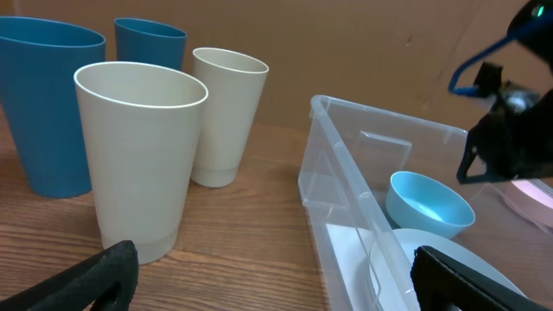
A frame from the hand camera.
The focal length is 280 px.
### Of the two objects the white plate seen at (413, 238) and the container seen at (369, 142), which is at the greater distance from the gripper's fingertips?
container

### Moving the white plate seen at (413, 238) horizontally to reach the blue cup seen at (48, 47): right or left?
left

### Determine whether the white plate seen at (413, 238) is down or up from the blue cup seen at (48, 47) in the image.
down

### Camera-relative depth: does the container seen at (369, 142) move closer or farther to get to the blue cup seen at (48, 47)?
closer

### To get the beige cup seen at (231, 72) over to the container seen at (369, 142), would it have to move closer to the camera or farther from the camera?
farther

